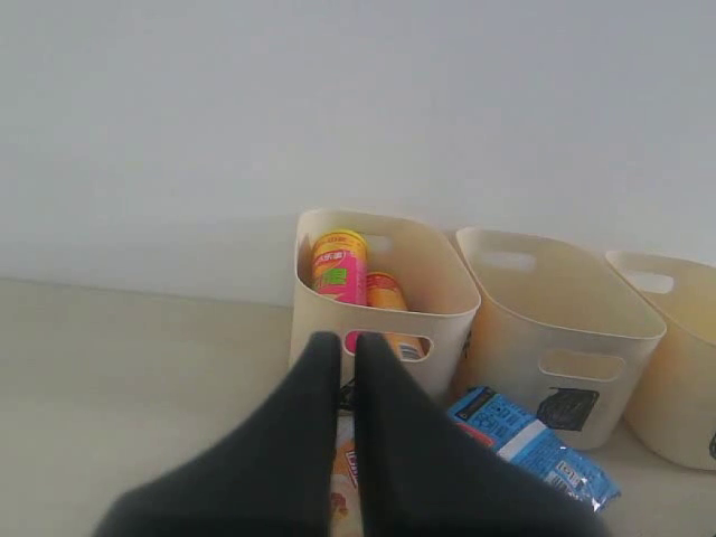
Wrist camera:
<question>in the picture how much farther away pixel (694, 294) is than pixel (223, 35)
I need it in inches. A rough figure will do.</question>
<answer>5</answer>
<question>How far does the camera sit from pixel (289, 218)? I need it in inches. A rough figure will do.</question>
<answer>27</answer>
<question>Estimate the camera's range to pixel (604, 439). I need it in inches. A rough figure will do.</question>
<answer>22</answer>
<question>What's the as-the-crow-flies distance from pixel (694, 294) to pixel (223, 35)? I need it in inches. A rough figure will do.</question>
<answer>26</answer>
